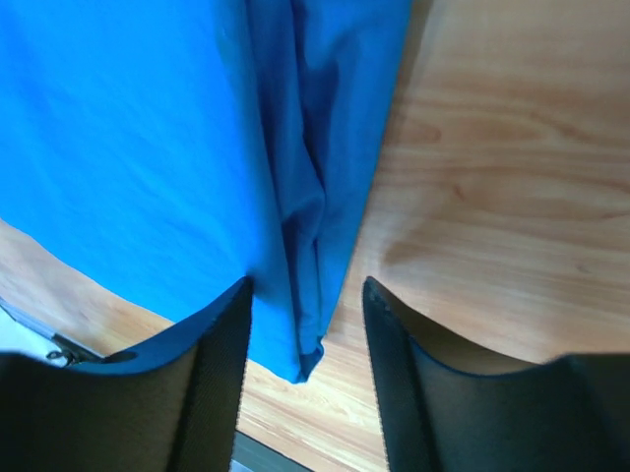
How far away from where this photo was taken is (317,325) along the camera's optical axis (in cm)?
17.5

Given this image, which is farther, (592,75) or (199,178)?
(199,178)

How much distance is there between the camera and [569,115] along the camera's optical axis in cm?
8.7

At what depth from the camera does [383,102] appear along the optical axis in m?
0.103

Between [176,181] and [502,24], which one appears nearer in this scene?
[502,24]

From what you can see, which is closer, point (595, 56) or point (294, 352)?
point (595, 56)

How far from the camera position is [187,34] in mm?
103

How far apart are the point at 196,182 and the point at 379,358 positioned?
0.291 ft

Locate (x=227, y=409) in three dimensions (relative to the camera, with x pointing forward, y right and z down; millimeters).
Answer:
(102, -22, 47)

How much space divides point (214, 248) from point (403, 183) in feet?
0.280

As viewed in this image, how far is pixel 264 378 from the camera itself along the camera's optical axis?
289 millimetres

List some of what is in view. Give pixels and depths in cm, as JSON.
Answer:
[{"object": "blue t-shirt", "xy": [295, 216], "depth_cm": 13.4}]

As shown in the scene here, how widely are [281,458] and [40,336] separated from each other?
538 mm

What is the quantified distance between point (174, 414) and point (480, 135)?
0.313 ft

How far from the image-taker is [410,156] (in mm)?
114

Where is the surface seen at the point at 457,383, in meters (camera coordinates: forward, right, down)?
(0.054, 0.021, 0.021)

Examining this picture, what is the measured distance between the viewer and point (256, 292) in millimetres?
157

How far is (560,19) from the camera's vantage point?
7.7 cm
